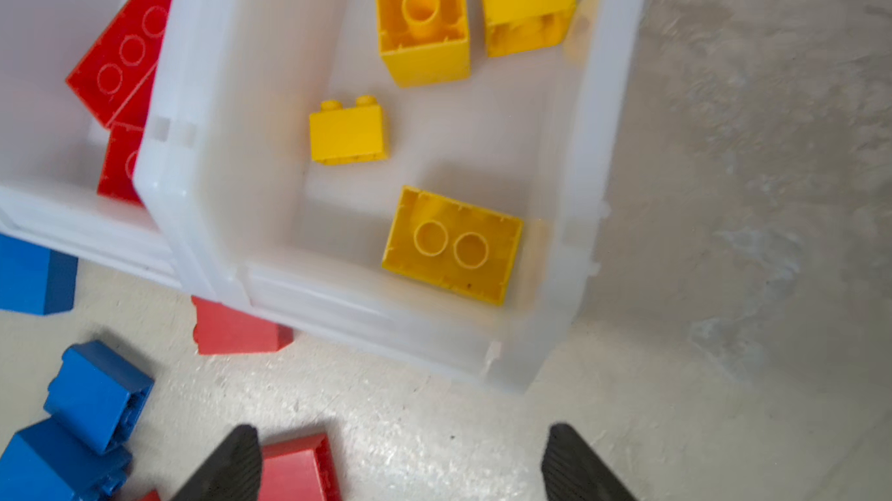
[request] Which direction, left or right from the camera's perspective, does the small blue brick seen at (98, 391) travel if someone pushes it directly away from the yellow brick seen at (450, 242)?
[reply] Left.
[request] Reading the image from its right edge, does the small blue brick seen at (98, 391) come later than the yellow brick seen at (450, 242)?
[reply] Yes.
